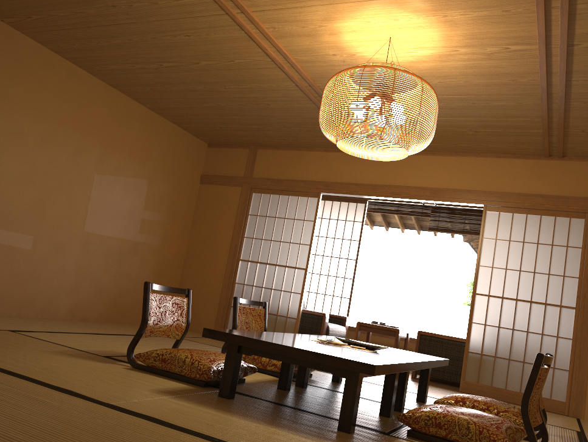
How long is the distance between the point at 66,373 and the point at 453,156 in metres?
4.52

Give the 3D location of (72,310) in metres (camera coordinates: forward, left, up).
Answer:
(5.63, 2.31, -0.93)

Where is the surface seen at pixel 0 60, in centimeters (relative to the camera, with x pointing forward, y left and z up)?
(472, 254, 139)

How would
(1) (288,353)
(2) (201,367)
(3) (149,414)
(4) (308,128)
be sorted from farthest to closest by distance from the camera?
1. (4) (308,128)
2. (2) (201,367)
3. (1) (288,353)
4. (3) (149,414)

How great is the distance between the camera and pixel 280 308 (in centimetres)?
945

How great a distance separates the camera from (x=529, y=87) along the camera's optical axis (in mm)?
4132

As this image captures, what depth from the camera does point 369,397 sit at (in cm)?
392

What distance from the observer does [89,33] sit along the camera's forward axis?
4.62 m

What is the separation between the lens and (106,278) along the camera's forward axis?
19.7 ft

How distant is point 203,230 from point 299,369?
12.0 ft

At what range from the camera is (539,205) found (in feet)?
17.8

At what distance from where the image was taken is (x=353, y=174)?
6.40m

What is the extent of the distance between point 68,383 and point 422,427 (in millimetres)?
1776

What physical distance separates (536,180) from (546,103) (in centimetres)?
139

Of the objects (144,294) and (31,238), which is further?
(31,238)

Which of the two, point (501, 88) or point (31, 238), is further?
point (31, 238)

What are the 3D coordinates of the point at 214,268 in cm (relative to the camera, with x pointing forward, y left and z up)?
(696, 102, -61)

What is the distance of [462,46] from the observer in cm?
373

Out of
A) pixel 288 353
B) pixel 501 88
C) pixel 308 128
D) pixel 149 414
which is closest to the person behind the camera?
pixel 149 414

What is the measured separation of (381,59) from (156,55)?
79.9 inches

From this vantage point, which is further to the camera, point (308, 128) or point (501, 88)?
point (308, 128)

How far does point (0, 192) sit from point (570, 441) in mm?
4916

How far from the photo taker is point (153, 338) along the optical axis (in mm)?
5334
